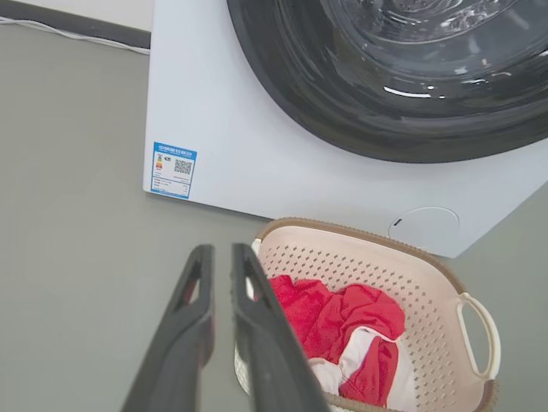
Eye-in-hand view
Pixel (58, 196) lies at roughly 22.8 inches from the camera.
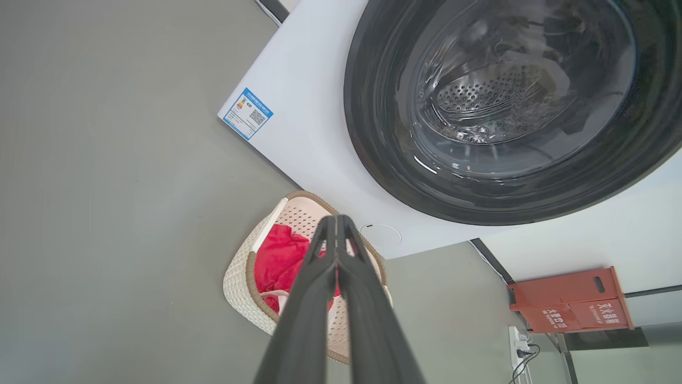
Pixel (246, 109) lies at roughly 20.7 inches from the camera.
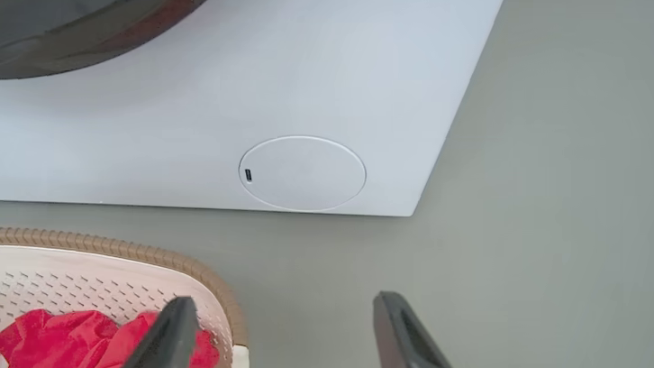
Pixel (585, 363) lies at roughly 15.2 inches from the camera.
